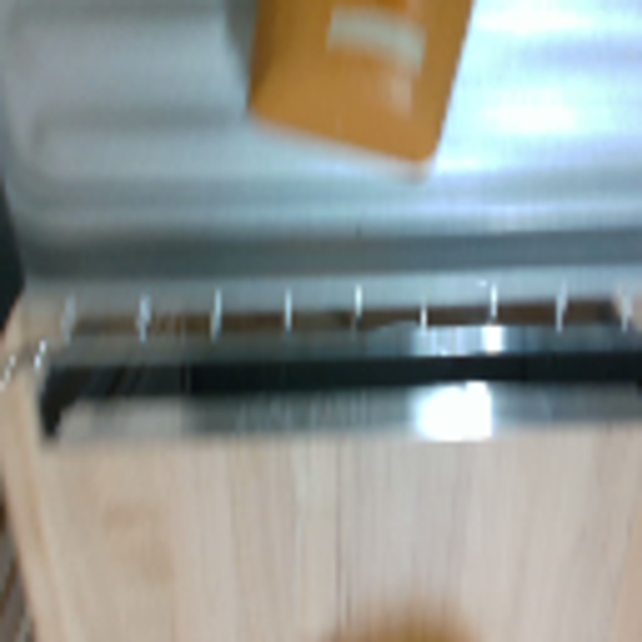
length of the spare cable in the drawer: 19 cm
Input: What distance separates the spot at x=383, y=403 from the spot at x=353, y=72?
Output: approximately 0.145 m
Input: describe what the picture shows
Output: A blurry close view of an orange-brown object with a pale patch on a shiny silvery metal surface, with a row of thin bright marks and a dark slot below it, then pale wood grain.
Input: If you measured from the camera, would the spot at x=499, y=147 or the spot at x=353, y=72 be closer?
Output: the spot at x=353, y=72
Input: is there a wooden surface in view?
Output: Yes, there's a light wood surface in the lower part of the photo.
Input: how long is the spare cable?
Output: 19 cm
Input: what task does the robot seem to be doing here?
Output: Probably handling an item in a metal tray
